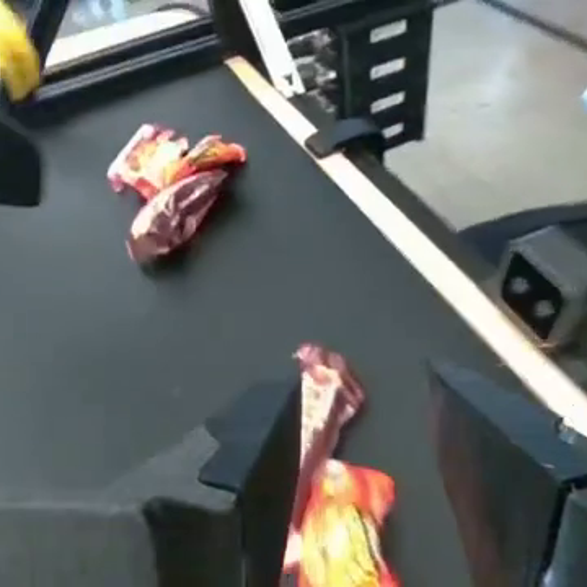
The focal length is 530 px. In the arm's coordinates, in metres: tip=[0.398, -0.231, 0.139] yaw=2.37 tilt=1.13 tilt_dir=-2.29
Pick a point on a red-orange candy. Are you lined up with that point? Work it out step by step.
Red-orange candy: at (338, 489)
Going straight down, the gripper lands: below the image
Error right in the image ~ -0.016 m
Error up in the image ~ 0.036 m
Image right, in the arm's axes = (cos(yaw), sin(yaw)) = (cos(2.37), sin(2.37)) = (-0.717, 0.697)
Image up, in the arm's axes = (-sin(yaw), cos(yaw)) = (-0.697, -0.717)
Move = error right * image right + error up * image up = -0.016 * (-0.717, 0.697) + 0.036 * (-0.697, -0.717) = (-0.014, -0.037) m
Target = tip + move = (0.398, -0.231) + (-0.014, -0.037) = (0.384, -0.268) m
Length of the move = sqrt((-0.014)**2 + (-0.037)**2) = 0.040 m
Lined up (within 0.02 m)? 0.040 >= 0.02, so no
